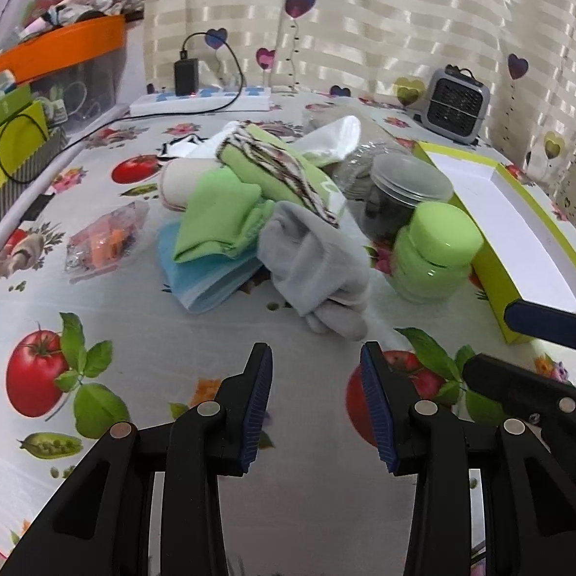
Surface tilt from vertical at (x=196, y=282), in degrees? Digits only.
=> 61
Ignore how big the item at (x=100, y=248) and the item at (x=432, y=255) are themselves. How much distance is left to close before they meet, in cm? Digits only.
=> 20.0
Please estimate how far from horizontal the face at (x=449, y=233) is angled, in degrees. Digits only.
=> 6
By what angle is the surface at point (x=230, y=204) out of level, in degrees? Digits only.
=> 4
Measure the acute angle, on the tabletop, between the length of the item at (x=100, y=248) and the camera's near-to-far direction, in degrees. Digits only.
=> 17
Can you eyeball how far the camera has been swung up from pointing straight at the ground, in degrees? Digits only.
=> 39
